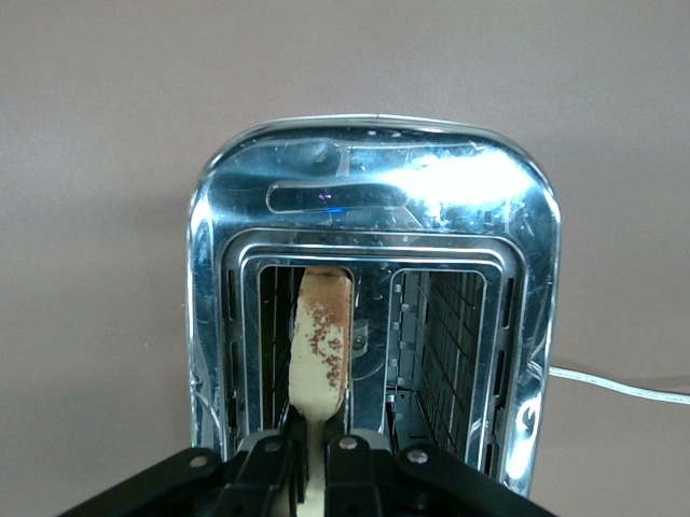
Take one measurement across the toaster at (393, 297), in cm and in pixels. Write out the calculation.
Real span ≈ 14.7 cm
Opposite edges: (187, 273), (553, 316)
Apparent span = √((553 − 187)² + (316 − 273)²) = 369 px
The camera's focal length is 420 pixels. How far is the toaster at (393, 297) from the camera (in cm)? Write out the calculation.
Depth = focal length × real span ÷ apparent span = 420 × 14.7 ÷ 369 = 16.7 cm
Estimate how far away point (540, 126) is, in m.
0.33
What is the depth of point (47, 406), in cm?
37.7
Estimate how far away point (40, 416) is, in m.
0.38
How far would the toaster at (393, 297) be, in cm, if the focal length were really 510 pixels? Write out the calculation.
Depth = focal length × real span ÷ apparent span = 510 × 14.7 ÷ 369 = 20.3 cm
